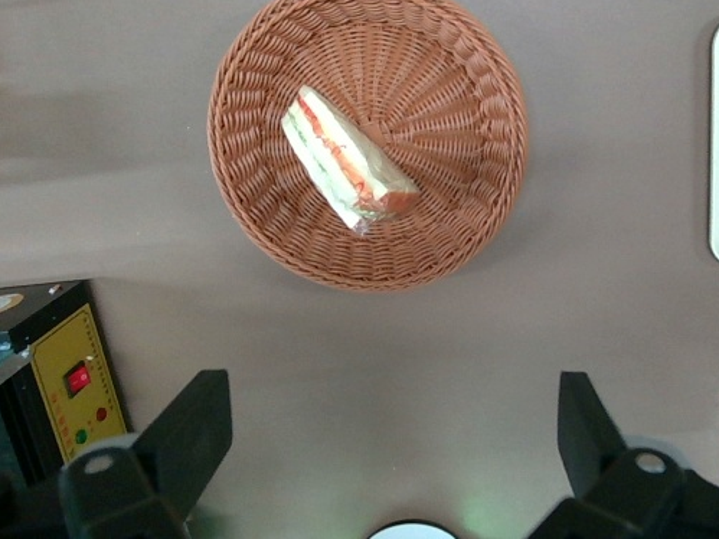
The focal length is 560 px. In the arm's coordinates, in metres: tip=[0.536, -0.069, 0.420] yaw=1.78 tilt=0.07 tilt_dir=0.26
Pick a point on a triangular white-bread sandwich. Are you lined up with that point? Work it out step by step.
Triangular white-bread sandwich: at (358, 179)
Spot straight below the gripper: (424, 159)
Offset right in the image ≈ -0.053 m
Offset up in the image ≈ 0.001 m
Image right, in the arm's axes = (cos(yaw), sin(yaw)) = (cos(1.78), sin(1.78)) = (-0.208, 0.978)
Image up, in the arm's axes = (-sin(yaw), cos(yaw)) = (-0.978, -0.208)
Move = offset right × image right + offset up × image up = -0.053 × (-0.208, 0.978) + 0.001 × (-0.978, -0.208) = (0.010, -0.052) m
Goal = tip + move = (0.536, -0.069) + (0.010, -0.052) = (0.546, -0.121) m
Length of the move = √(0.010² + (-0.052)²) = 0.053 m
Lined up (within 0.02 m)? 0.053 ≥ 0.02, so no
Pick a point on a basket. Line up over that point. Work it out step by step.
Basket: at (399, 56)
Spot straight below the gripper: (424, 159)
Offset right in the image ≈ -0.022 m
Offset up in the image ≈ 0.100 m
Image right, in the arm's axes = (cos(yaw), sin(yaw)) = (cos(1.78), sin(1.78)) = (-0.208, 0.978)
Image up, in the arm's axes = (-sin(yaw), cos(yaw)) = (-0.978, -0.208)
Move = offset right × image right + offset up × image up = -0.022 × (-0.208, 0.978) + 0.100 × (-0.978, -0.208) = (-0.093, -0.042) m
Goal = tip + move = (0.536, -0.069) + (-0.093, -0.042) = (0.443, -0.111) m
Length of the move = √((-0.093)² + (-0.042)²) = 0.102 m
Lined up to begin with (within 0.02 m)? 0.102 ≥ 0.02, so no
